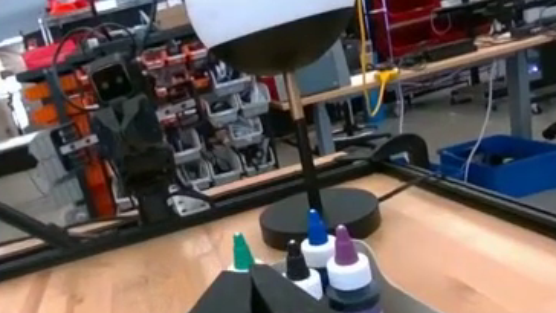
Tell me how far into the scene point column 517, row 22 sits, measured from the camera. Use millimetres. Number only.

2986

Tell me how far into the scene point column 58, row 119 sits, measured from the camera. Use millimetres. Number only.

2357

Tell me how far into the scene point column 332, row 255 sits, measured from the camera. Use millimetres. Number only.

354

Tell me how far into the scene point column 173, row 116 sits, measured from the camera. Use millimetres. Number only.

2147

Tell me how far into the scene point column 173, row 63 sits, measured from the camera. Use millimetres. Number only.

2145

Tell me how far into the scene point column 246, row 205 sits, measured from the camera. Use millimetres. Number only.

760

